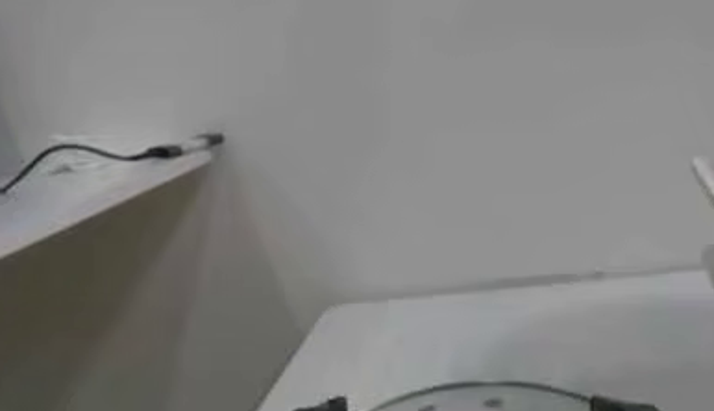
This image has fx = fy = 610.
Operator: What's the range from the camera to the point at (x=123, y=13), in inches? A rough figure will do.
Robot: Somewhere near 28 inches.
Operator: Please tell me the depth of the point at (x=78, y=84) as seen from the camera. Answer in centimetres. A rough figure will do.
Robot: The point at (x=78, y=84) sits about 75 centimetres away.
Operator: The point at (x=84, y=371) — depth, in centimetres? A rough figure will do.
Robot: Depth: 87 centimetres.
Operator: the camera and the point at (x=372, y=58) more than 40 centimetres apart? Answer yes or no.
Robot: yes
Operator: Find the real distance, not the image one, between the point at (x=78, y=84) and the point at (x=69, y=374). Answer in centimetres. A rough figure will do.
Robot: Looks like 40 centimetres.
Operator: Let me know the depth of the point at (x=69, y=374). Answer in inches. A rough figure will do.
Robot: The point at (x=69, y=374) sits about 35 inches away.
